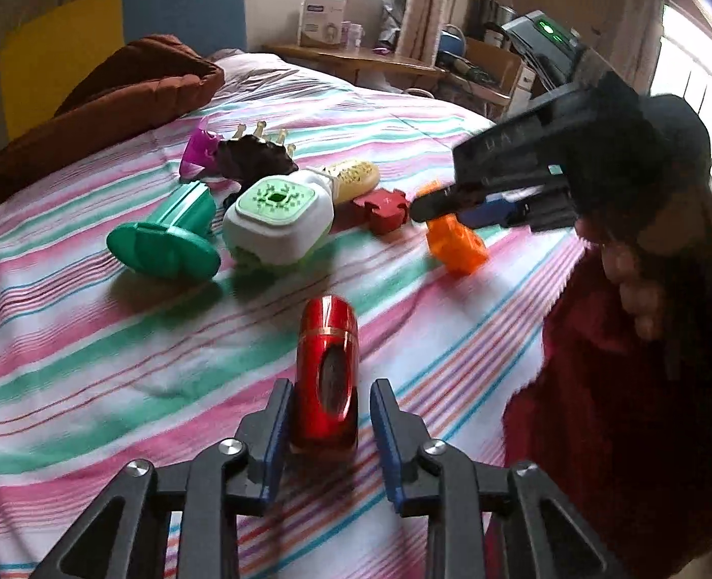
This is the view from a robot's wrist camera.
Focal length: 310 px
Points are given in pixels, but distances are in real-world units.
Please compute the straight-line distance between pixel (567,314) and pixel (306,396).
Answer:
About 15.7cm.
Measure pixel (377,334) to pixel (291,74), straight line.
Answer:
About 57.9cm.
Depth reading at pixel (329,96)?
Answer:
About 43.9cm.
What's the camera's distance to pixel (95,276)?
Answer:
About 15.0cm.
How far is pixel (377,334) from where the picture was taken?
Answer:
About 16.3cm.
